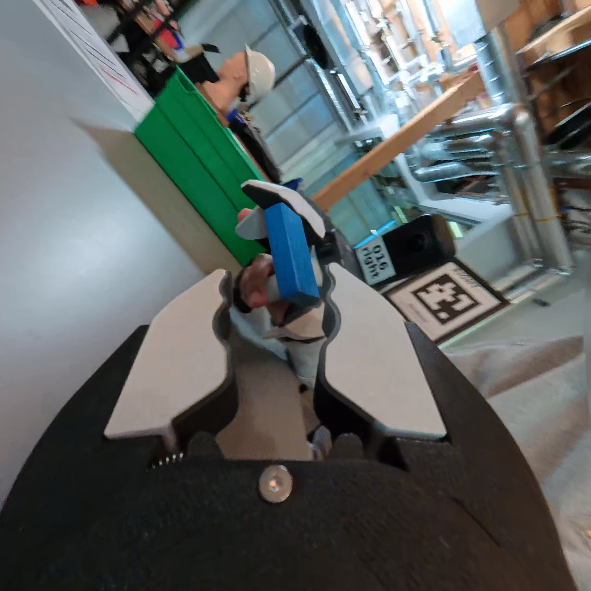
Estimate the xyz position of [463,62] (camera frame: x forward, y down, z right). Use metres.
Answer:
(2.594, -2.091, 1.496)

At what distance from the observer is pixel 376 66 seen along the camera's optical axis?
385.1 cm

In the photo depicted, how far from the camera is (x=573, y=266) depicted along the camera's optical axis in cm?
267.4

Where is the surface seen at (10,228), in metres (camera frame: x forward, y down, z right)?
(0.133, -0.034, -0.144)

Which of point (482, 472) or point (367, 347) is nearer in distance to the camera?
point (482, 472)

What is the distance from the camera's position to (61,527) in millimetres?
46

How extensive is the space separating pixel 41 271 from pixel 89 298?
0.081ft

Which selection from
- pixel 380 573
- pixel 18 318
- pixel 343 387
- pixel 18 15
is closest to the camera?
pixel 380 573

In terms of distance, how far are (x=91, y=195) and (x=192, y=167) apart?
20.3 cm

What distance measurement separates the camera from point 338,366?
0.257 feet

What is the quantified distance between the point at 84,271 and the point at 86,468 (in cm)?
14.2

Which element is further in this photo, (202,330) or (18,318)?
(18,318)

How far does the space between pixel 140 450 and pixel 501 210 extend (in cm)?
391.5

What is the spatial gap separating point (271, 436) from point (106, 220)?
21.3 cm

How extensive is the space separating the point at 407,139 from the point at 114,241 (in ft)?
10.519

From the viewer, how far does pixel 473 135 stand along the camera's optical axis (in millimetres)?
2692

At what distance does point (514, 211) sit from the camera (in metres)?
2.733

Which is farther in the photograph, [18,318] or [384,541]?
[18,318]

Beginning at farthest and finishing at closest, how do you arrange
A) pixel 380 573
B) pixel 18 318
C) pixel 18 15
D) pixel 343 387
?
pixel 18 15 > pixel 18 318 > pixel 343 387 > pixel 380 573

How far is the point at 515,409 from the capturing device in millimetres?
316

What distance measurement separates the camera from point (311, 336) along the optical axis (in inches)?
6.63

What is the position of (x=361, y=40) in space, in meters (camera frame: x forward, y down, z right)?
(3.750, -3.383, 0.861)

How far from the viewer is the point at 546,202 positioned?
2.413m
